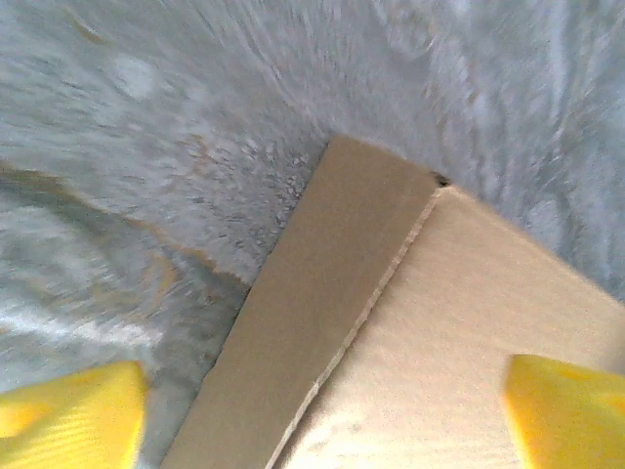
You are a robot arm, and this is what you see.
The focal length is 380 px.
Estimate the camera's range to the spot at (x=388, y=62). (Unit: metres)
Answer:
0.136 m
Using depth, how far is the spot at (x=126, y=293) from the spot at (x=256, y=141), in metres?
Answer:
0.066 m
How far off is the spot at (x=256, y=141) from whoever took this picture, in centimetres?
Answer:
12.5 cm
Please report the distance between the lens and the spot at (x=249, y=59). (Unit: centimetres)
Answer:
11.4 cm
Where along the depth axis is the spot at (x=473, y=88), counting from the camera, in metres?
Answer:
0.160 m
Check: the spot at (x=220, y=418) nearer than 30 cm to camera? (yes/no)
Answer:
yes
